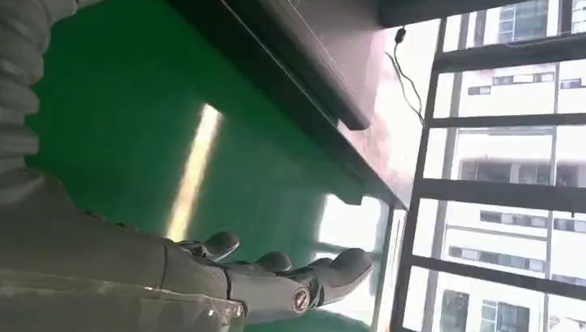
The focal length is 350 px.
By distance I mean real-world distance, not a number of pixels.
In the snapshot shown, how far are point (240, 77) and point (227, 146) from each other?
0.082 meters

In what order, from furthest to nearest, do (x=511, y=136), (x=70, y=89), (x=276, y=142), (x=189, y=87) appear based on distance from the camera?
1. (x=511, y=136)
2. (x=276, y=142)
3. (x=189, y=87)
4. (x=70, y=89)

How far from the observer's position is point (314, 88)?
1.341ft

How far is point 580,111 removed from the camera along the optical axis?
233.9cm

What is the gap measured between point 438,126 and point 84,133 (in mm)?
2875

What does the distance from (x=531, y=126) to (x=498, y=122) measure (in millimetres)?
200

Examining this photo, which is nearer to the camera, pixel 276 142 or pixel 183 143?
pixel 183 143

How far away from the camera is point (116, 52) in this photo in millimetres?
279

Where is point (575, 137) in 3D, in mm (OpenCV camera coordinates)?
(1795, -181, 2296)

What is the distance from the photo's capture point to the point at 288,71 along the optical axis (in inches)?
15.20

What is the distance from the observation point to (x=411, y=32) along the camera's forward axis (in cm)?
71.0

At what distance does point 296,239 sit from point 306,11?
31.9 cm

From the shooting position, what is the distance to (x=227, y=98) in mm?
389

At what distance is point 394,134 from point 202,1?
454mm

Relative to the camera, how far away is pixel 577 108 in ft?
7.708

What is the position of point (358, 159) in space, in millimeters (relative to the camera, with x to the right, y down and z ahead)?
(101, -10, 557)

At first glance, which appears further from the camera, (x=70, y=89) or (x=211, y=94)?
(x=211, y=94)

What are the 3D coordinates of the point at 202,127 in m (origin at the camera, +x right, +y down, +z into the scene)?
(-0.094, -0.040, 0.361)

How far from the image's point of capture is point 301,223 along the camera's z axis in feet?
1.771

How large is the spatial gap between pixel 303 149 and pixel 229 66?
18.6 cm

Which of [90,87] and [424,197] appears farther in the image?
[424,197]

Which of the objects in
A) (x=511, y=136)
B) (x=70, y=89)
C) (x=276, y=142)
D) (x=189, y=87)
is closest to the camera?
(x=70, y=89)

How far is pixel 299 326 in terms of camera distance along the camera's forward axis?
57.8 cm
